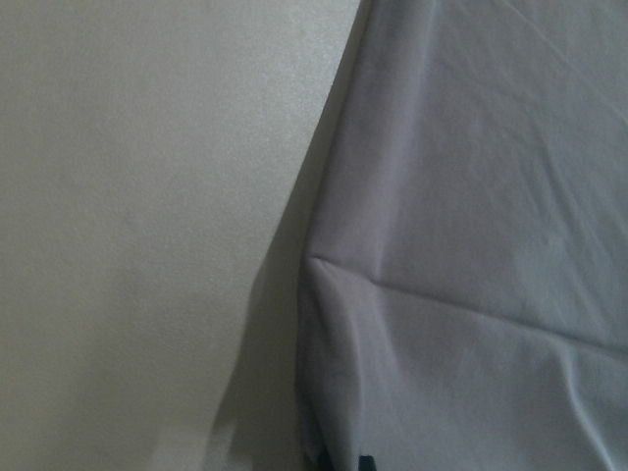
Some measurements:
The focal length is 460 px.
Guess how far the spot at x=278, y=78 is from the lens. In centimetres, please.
About 17.7 cm

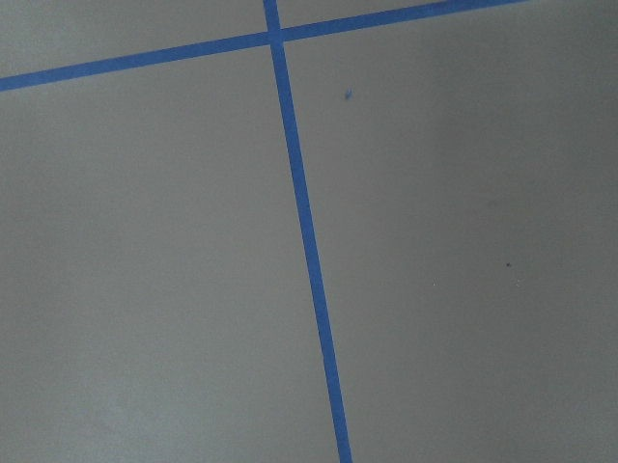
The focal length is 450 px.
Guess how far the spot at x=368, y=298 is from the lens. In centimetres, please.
About 36.3 cm

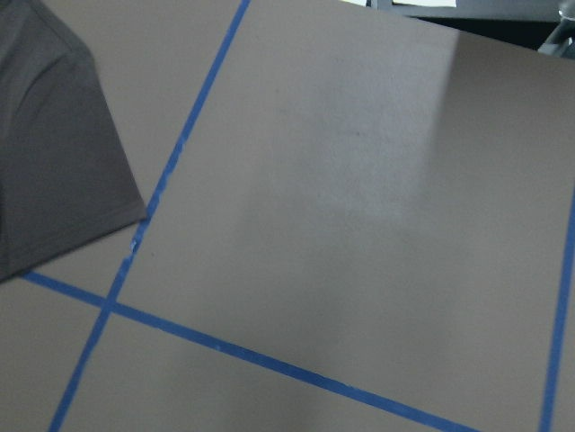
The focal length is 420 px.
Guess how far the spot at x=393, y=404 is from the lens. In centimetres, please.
About 36.1 cm

